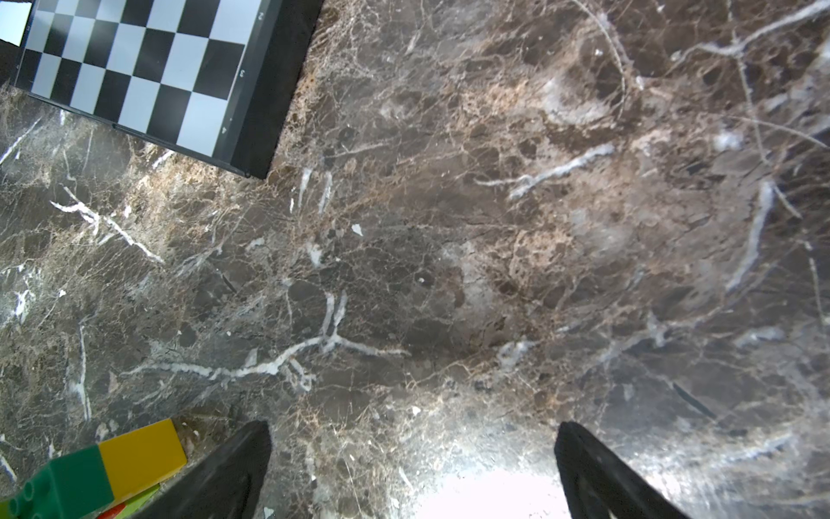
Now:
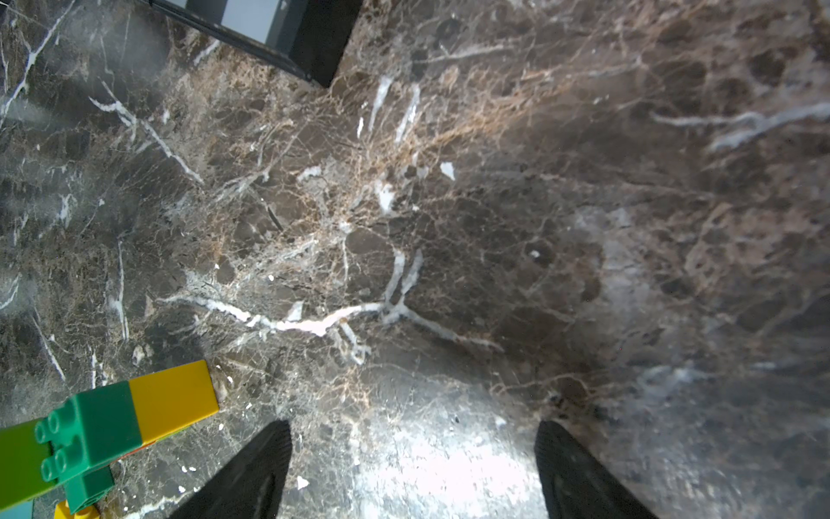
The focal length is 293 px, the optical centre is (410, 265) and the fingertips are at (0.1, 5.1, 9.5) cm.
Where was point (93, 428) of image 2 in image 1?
[67, 491]
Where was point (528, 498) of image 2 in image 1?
[442, 466]
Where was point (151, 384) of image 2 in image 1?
[120, 445]
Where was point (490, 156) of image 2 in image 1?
[383, 216]
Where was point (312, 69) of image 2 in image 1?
[250, 168]
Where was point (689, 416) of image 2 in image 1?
[530, 374]
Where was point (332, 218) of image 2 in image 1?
[276, 276]
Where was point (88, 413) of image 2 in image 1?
[63, 478]
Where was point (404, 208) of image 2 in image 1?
[330, 260]
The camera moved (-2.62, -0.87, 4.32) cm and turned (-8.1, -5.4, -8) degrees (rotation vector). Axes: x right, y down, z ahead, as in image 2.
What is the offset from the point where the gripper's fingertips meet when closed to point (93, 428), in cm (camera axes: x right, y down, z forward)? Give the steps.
Same point in image 1: (67, 491)
Lens distortion: small, but non-square pixels can throw off triangulation
Depth: about 13.3 cm
Right of the camera: about -14.5 cm
Down from the camera: about 6.9 cm
From the fingertips = (right, down, depth) - fingertips = (-14.5, 6.9, 13.3) - (0.1, 5.1, 9.5) = (-14.6, 1.8, 3.8) cm
Between the fingers? no
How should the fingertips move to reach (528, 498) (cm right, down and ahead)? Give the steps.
Same point in image 1: (442, 466)
Lens distortion: small
Corrected for the turn = (442, 466) rotated by (8.1, 5.4, 8) degrees = (443, 416)
Shift in x = 443 - 528 = -85 px
Pixels from centre = 443 - 410 = 33 px
Depth = (focal length * move right - pixels from centre * move ahead) / shift = (293 * (-2.62) - 33 * 4.32) / (-85) = (-767.66 - 142.56) / (-85) = -910.22 / (-85) = 10.7 cm
Right of the camera: about 4.3 cm
Down from the camera: about 7.9 cm
From the fingertips = (right, down, depth) - fingertips = (4.3, 7.9, 10.7) - (0.1, 5.1, 9.5) = (4.2, 2.8, 1.2) cm
Between the fingers? no
